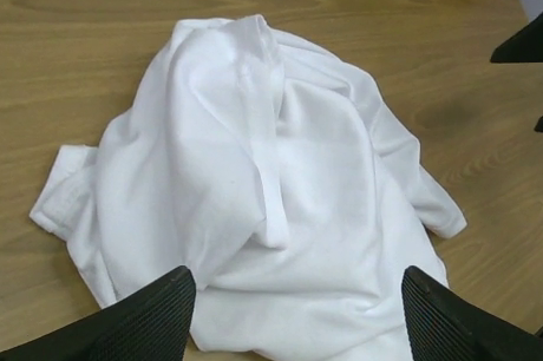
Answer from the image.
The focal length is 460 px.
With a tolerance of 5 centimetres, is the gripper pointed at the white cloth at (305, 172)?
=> no
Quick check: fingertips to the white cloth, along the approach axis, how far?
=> 14.7 centimetres
